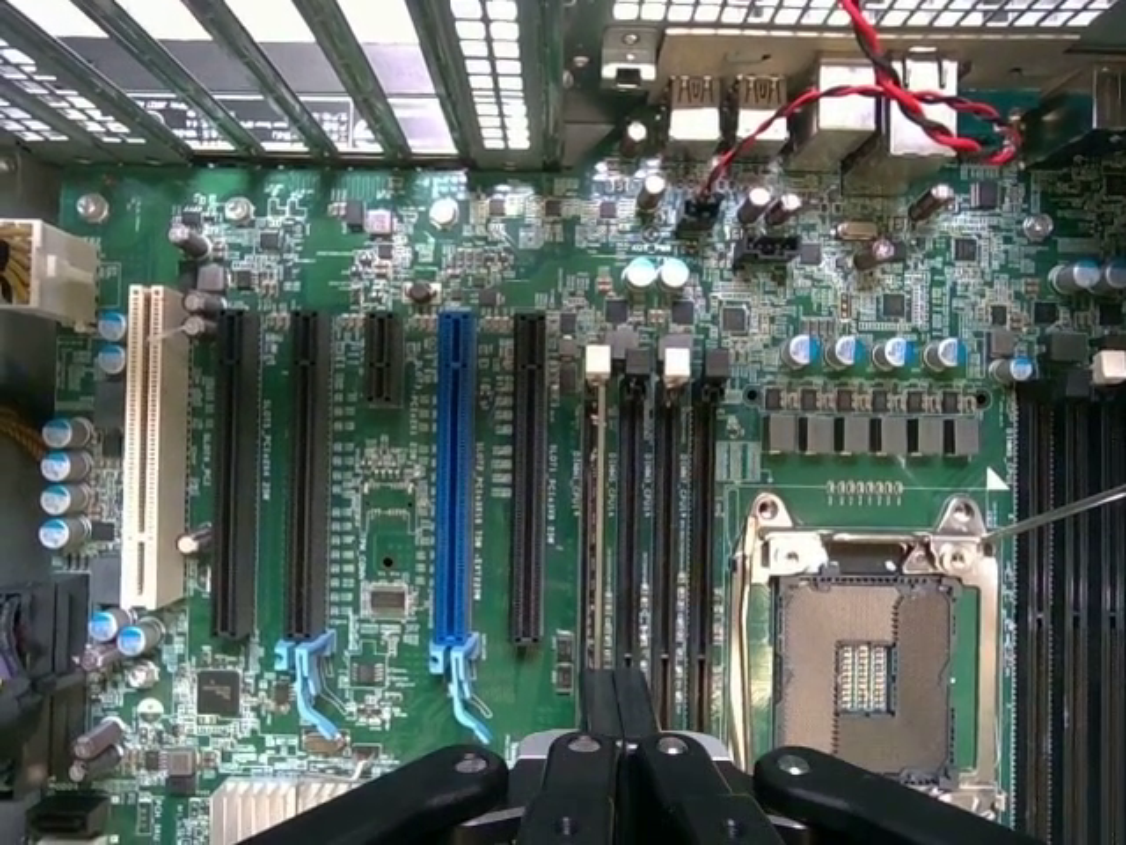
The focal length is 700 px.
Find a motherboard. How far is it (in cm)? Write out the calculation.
Position in the image: (454, 439)
Edges: (54, 508), (1017, 488)
Size in pixels = √((1017 - 54)² + (508 - 488)²) = 963 px
Physical size ≈ 27.0 cm
Distance = focal length · physical size / size in pixels = 700 · 27.0 / 963 = 19.6 cm
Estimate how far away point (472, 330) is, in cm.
19.4
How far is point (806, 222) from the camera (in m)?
0.200
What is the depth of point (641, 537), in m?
0.196
